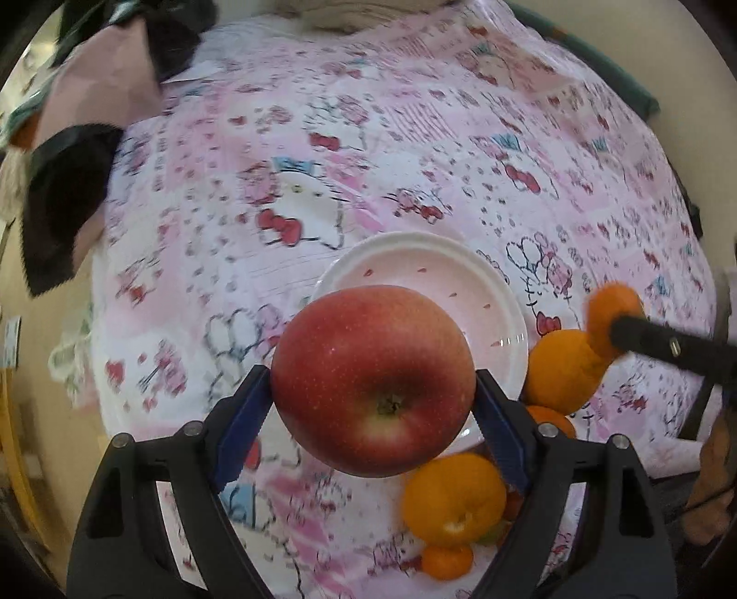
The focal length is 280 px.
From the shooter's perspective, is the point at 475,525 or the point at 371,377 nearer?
the point at 371,377

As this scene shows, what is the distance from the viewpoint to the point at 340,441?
3.09 inches

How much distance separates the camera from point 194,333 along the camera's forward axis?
21.7 cm

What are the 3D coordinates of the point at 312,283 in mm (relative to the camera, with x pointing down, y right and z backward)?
(-11, -53, -256)

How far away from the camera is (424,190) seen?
318 millimetres

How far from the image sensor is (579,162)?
1.292 feet

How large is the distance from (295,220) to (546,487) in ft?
0.944

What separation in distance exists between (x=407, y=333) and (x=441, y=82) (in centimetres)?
55.6

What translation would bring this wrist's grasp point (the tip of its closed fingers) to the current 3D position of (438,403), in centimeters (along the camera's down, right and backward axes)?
(0.0, 2.2, 4.6)

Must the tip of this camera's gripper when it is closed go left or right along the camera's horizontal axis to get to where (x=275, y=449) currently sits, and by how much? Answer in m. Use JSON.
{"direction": "left", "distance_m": 0.075}

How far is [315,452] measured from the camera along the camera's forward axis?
0.085 m

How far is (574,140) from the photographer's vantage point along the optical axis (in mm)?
434

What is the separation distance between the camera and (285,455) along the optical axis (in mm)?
191

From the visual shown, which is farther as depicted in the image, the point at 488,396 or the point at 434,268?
the point at 434,268

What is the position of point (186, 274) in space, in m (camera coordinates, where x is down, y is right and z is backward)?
(-0.020, -0.180, -0.235)

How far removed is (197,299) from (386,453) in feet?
0.745

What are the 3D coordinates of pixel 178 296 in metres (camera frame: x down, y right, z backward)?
(0.001, -0.183, -0.226)

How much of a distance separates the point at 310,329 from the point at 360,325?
0.017 metres

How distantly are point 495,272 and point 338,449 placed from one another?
237 mm

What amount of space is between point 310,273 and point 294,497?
0.652ft

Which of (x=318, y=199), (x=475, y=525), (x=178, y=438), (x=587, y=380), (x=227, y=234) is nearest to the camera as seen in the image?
(x=178, y=438)

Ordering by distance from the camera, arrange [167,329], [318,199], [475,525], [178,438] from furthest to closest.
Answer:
[318,199] → [167,329] → [475,525] → [178,438]

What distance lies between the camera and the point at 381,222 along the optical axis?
0.951 feet

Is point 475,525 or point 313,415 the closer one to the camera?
point 313,415

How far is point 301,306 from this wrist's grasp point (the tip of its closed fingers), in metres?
0.133

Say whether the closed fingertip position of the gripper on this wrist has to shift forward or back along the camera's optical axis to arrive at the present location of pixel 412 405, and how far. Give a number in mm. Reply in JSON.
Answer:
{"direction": "back", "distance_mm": 47}

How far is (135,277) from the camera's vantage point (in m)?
0.226
